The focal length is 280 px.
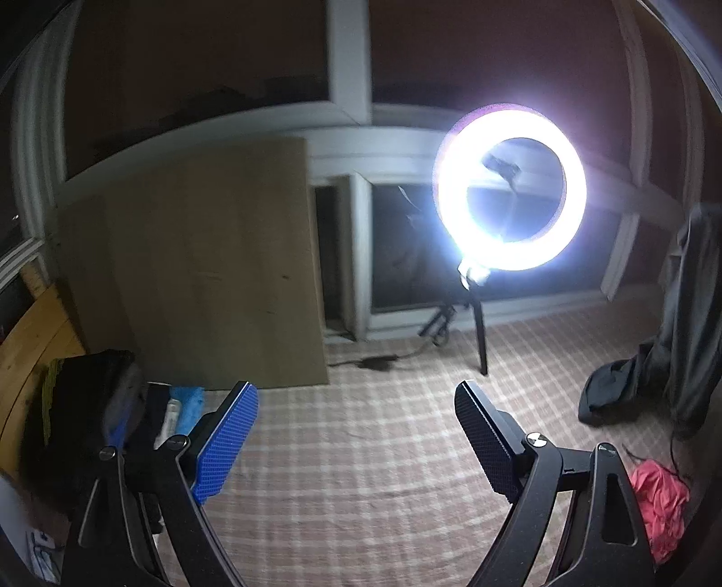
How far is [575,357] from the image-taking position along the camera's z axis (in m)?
0.47

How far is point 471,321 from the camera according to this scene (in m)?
0.58

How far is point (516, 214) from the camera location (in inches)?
15.20

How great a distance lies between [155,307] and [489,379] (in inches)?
22.97

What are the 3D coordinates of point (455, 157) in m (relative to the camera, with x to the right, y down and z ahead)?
(0.132, -0.197, 0.321)

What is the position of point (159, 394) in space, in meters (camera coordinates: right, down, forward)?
(-0.344, 0.158, 0.374)

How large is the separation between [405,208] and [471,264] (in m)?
0.16

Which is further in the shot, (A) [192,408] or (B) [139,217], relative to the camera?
(A) [192,408]

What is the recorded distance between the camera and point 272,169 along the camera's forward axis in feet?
1.05

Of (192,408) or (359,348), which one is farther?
(359,348)

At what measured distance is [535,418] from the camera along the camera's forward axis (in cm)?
37.0

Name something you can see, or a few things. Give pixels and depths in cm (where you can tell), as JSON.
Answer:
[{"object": "lit ring light", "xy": [510, 189]}, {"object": "checked sheet", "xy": [361, 451], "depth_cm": 35.8}, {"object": "pink garment", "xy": [658, 505]}, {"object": "wooden board", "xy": [203, 271], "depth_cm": 35.7}, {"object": "dark garment", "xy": [686, 325]}]

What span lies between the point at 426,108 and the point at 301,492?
0.60 meters

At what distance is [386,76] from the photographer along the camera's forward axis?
0.34 m

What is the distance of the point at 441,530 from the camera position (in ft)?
0.82

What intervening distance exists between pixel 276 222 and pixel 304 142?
11.4 centimetres

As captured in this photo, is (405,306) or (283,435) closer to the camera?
(283,435)

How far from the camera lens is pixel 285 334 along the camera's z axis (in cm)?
42.2
